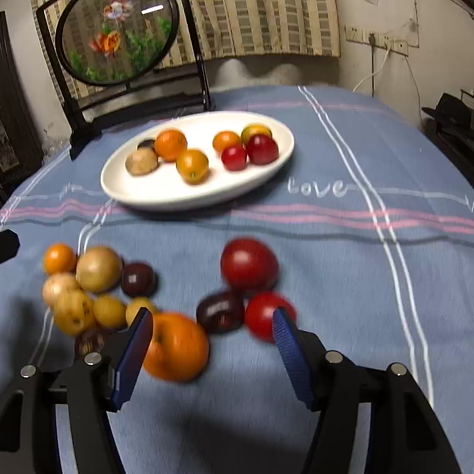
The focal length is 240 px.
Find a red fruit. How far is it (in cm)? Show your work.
Position in the image: (265, 316)
Edges: (249, 331), (286, 299)
Size in pixels = √((286 - 249)² + (331 - 299)²) = 49 px
Actual size ≈ 2.9 cm
Depth = focal length · actual size / size in pixels = 240 · 2.9 / 49 = 14.2 cm
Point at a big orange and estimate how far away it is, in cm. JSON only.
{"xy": [177, 346], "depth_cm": 12.2}
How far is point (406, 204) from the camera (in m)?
0.182
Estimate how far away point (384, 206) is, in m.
0.188
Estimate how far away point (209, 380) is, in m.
0.134
